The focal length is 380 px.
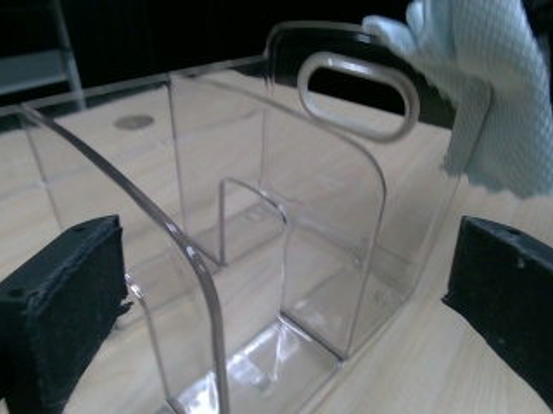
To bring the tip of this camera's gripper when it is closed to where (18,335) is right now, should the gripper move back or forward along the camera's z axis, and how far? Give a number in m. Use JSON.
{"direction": "back", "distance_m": 0.059}

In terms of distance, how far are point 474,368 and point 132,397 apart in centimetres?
18.4

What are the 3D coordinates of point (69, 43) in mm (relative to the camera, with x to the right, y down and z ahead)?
(-1014, -802, 1771)

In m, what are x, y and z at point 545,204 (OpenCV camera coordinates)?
(0.244, -0.002, 0.355)

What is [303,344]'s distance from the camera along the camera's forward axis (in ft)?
0.714

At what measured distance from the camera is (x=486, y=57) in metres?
0.154

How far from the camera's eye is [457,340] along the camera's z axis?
226mm

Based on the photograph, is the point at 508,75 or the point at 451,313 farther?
the point at 451,313

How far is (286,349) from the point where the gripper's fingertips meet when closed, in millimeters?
124

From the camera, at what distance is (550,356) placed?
69mm

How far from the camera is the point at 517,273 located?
0.075 metres

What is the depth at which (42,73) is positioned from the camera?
1710 mm

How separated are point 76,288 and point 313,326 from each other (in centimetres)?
18.0

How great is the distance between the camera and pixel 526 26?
0.146m

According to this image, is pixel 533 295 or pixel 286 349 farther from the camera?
pixel 286 349

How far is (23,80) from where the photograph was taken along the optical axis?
1650 mm

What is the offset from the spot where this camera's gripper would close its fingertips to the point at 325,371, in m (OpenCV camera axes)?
(0.024, 0.082, 0.091)

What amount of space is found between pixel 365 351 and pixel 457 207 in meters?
0.184

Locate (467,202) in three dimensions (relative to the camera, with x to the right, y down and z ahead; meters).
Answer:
(0.172, -0.004, 0.349)

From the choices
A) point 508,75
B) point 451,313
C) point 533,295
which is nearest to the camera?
point 533,295

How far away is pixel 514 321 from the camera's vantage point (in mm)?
76

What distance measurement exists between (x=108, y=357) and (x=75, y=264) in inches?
6.38

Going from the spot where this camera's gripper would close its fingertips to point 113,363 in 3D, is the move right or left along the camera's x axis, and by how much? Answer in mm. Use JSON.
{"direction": "left", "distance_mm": 92}

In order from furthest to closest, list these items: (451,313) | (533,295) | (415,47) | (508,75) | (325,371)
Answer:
(451,313) → (325,371) → (415,47) → (508,75) → (533,295)

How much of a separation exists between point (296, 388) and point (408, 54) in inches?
6.91

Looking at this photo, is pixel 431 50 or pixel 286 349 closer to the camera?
pixel 431 50

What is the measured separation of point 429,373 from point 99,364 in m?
0.180
